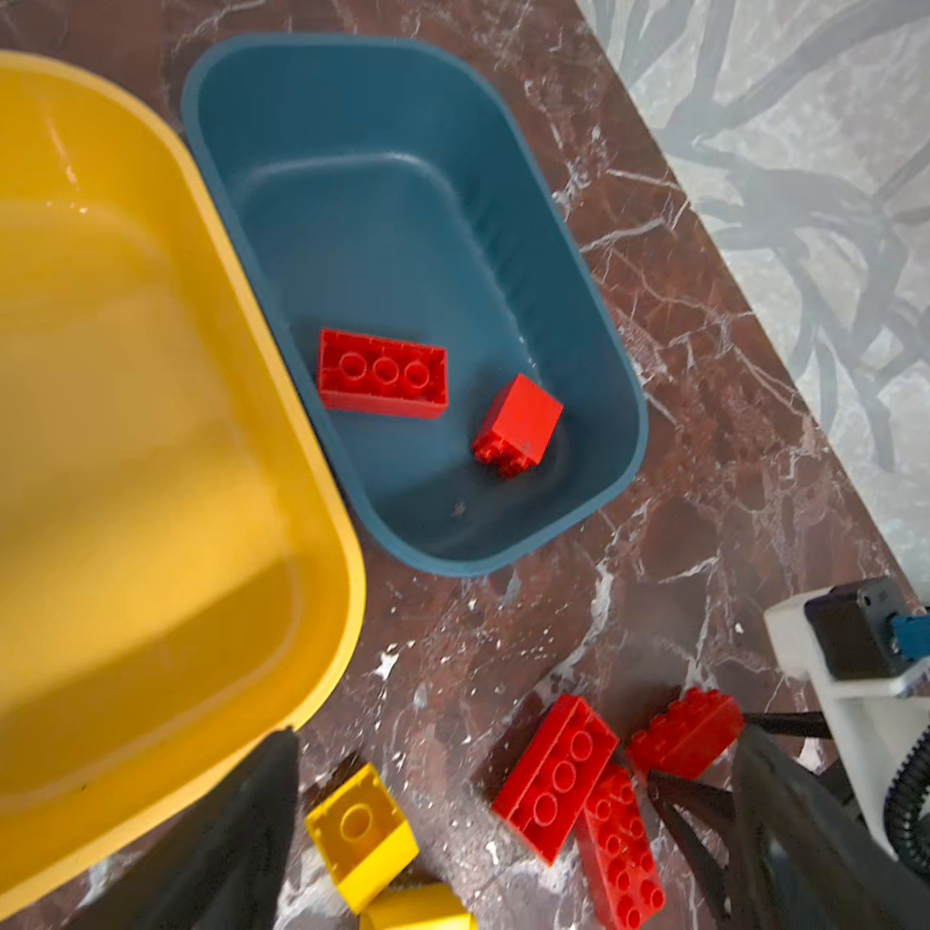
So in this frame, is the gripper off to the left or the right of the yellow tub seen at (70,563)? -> Right
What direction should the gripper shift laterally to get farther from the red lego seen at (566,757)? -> Left
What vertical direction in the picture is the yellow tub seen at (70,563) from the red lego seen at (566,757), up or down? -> Up
